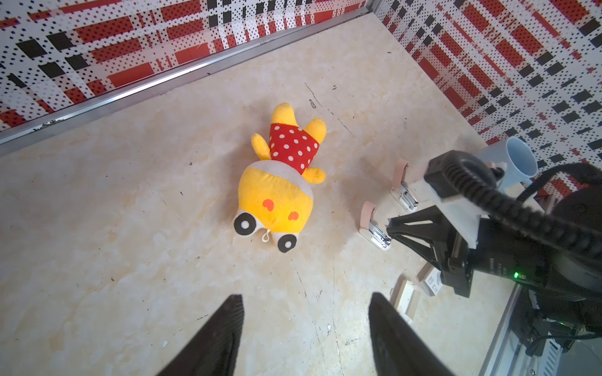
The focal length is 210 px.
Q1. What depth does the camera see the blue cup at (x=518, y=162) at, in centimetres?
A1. 49.1

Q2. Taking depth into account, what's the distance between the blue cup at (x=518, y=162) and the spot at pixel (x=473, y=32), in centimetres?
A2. 32.9

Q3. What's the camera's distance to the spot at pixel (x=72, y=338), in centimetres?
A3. 24.9

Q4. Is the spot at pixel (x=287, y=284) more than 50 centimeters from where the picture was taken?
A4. no

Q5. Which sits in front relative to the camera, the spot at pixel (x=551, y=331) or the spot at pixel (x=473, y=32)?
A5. spot at pixel (x=551, y=331)

